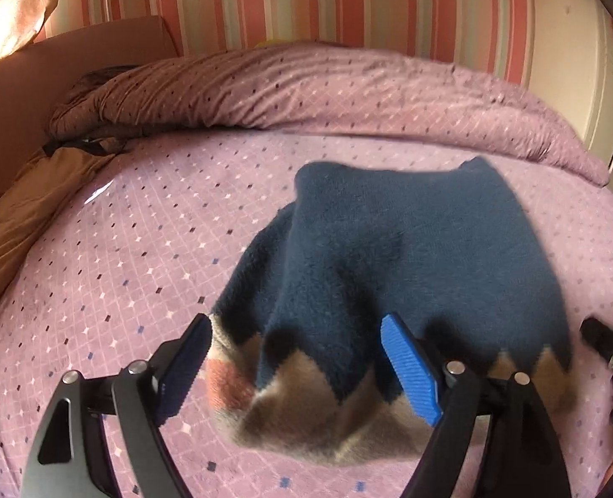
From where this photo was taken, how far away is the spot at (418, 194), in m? The depth is 0.230 m.
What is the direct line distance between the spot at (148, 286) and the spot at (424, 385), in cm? roughly 28.0 cm
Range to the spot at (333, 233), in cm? Looks like 19.9 cm.
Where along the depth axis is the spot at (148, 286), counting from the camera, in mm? Depth: 250 mm.
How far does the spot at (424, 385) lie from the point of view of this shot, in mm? About 70 mm from the camera.
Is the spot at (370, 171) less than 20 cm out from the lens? no
